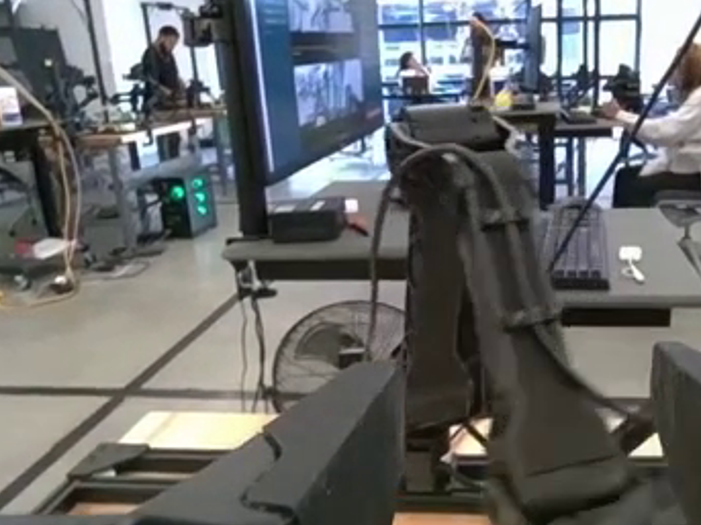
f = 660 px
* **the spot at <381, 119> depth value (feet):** 5
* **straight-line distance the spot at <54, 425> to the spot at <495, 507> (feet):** 9
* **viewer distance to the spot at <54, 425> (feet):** 9
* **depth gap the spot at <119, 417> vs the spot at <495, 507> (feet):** 8
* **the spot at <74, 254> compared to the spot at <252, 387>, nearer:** spot at <252, 387>
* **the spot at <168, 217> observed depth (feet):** 16
